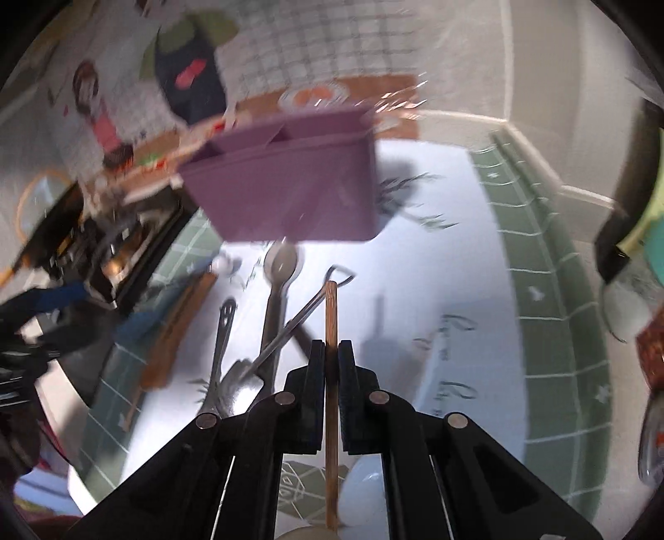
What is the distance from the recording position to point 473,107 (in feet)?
0.91

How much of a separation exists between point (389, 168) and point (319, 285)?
0.20 meters

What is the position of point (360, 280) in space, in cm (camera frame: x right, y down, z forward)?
(2.4, -0.2, 20.9)

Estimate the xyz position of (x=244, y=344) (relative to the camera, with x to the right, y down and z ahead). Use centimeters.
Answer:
(-6.9, 4.9, 19.1)

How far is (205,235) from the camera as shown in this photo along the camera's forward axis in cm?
29.4

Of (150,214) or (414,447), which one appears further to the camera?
(150,214)

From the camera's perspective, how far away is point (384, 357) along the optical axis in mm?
165

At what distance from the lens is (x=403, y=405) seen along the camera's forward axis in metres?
0.07

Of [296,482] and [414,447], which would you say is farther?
[296,482]

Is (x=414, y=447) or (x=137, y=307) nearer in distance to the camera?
(x=414, y=447)

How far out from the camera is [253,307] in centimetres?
21.3

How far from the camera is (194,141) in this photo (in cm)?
43.4

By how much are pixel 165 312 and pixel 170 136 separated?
0.46 m

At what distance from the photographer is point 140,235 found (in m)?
0.32

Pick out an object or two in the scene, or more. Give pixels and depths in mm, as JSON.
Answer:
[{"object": "metal spoon", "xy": [277, 291], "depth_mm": 216}, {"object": "shovel-handled spoon", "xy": [266, 353], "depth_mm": 180}, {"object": "purple caddy", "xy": [286, 195], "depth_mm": 204}, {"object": "patterned mat", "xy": [457, 291], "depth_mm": 184}]

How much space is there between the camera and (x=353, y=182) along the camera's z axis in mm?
182

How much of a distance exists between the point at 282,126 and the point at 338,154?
0.10 m

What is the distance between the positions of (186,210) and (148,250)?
3.62 inches
